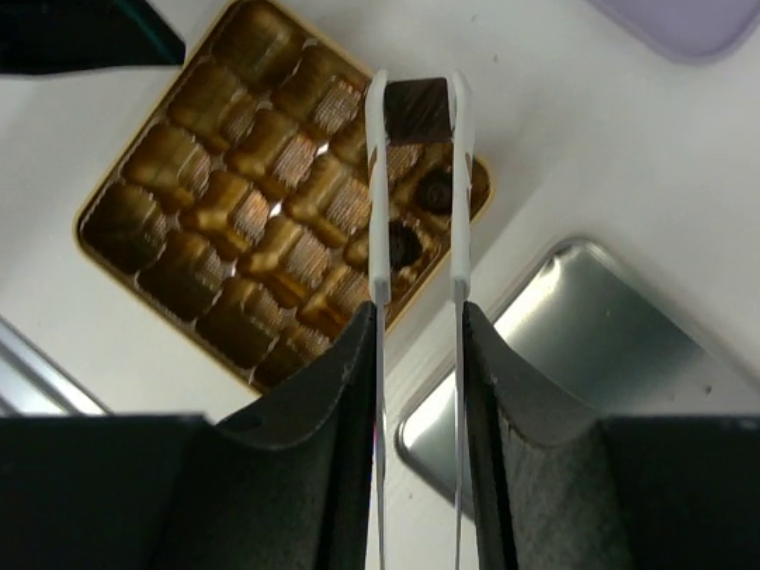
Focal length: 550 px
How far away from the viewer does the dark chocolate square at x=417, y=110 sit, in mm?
193 mm or so.
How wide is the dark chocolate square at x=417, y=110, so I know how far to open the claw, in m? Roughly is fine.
Approximately 0.02 m.
